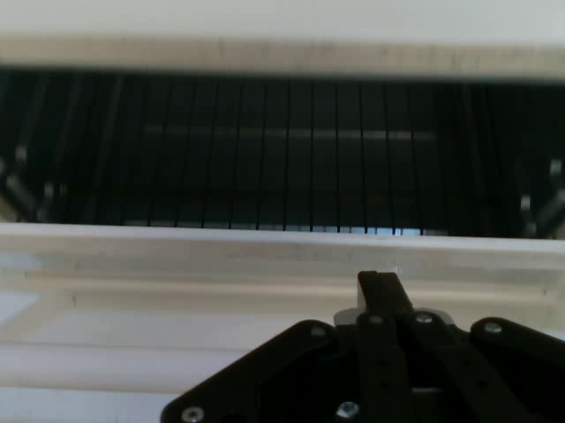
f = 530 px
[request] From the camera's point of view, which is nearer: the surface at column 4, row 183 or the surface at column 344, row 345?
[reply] The surface at column 344, row 345.
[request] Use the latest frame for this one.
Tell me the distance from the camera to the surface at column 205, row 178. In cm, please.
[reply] 49.9cm.
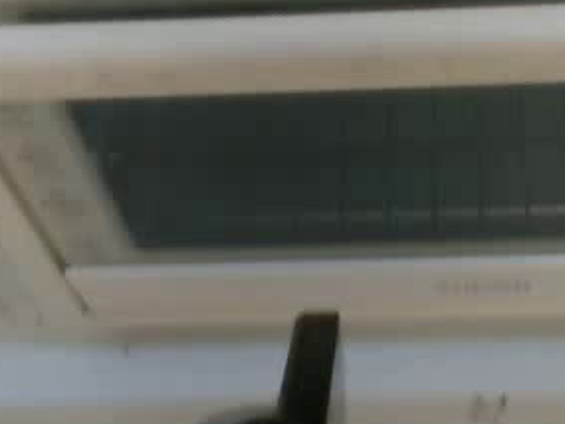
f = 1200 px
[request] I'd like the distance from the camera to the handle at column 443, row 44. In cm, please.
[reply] 33.9cm.
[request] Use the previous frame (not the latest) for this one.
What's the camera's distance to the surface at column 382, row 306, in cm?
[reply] 14.9cm.
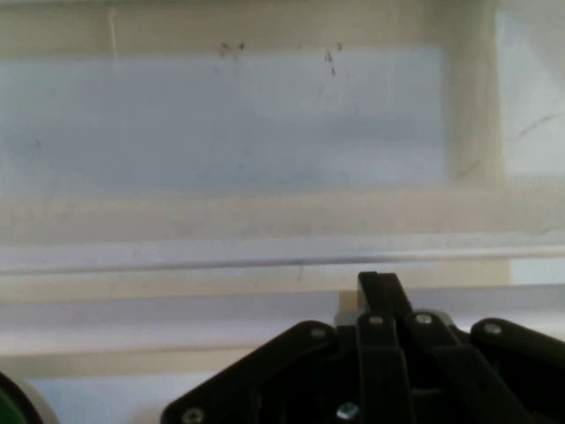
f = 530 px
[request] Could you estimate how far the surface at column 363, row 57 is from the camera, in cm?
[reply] 37.8cm.
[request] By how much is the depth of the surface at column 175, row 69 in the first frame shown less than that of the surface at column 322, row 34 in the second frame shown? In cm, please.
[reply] 12.6cm.
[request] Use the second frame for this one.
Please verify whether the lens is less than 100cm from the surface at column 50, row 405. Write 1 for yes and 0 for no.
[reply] 1
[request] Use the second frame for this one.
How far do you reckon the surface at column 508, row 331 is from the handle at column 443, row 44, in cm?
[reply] 29.7cm.
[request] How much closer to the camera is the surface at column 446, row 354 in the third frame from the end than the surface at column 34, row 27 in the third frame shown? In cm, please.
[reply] 27.7cm.
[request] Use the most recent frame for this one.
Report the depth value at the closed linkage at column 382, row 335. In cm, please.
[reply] 12.7cm.
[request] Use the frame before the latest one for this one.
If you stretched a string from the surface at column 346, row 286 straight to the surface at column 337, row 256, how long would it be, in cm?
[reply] 1.5cm.
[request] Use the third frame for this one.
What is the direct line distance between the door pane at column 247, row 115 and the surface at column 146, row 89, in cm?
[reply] 7.3cm.
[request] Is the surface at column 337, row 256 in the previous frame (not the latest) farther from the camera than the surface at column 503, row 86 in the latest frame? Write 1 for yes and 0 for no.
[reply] 1
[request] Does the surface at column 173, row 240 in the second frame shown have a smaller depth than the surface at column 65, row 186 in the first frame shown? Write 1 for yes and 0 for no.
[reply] 0
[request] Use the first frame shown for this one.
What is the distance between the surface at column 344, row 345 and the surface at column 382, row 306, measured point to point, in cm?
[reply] 2.2cm.
